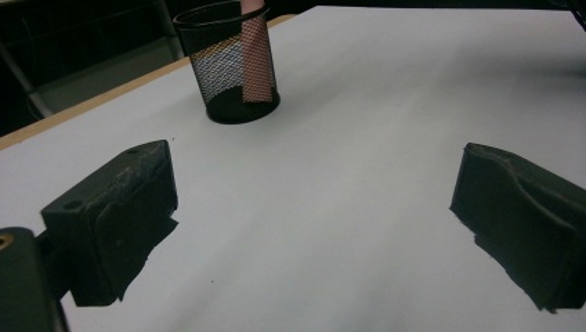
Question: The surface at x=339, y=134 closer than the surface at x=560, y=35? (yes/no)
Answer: yes

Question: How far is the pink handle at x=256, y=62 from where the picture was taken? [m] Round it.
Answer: 0.29

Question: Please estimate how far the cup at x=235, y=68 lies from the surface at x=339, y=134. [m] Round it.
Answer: 0.11

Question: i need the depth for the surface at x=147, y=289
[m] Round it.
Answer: 0.17

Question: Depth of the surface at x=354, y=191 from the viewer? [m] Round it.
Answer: 0.22

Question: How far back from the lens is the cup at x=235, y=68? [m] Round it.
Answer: 0.28

